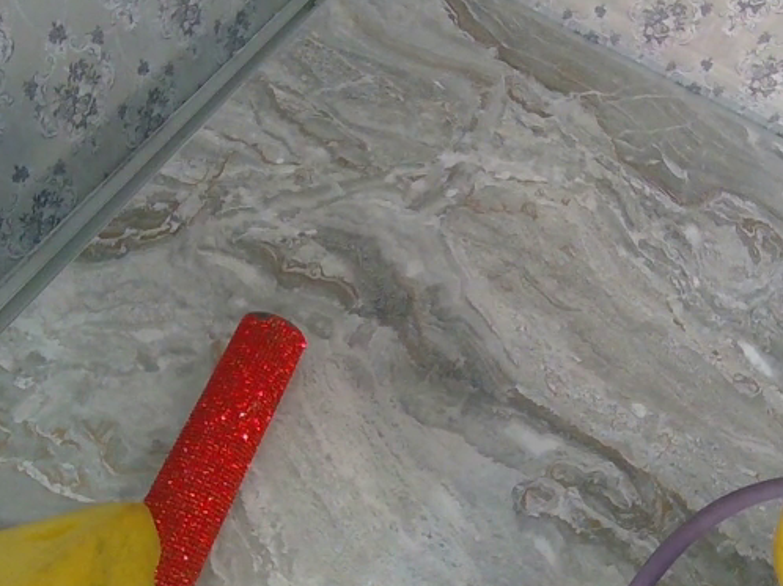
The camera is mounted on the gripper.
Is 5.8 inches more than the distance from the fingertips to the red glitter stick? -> No
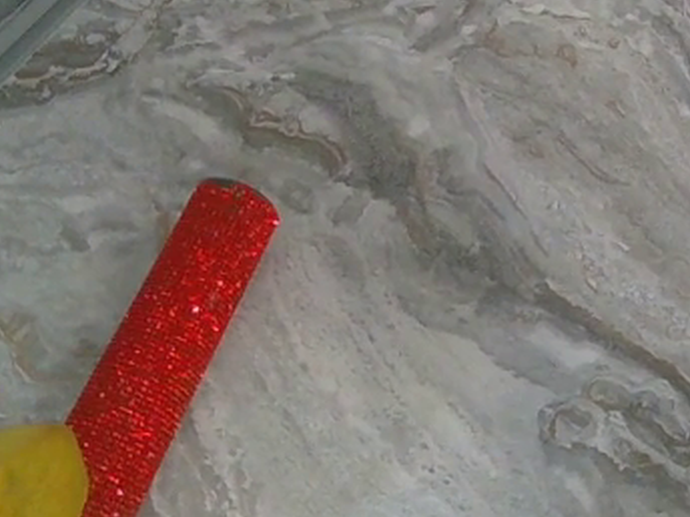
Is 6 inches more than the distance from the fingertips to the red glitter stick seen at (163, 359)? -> No
